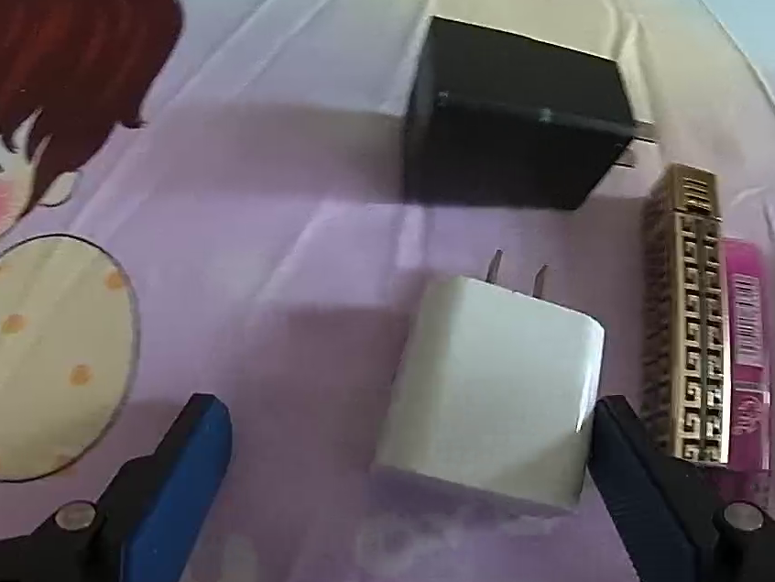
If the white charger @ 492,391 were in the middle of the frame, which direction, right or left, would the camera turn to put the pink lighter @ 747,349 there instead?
right

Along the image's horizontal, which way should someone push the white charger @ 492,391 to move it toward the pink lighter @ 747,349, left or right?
right

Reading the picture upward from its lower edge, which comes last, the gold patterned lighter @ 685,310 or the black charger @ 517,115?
the black charger

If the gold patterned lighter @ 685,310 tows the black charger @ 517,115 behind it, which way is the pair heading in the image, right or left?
right

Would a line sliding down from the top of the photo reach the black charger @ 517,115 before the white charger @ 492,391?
yes

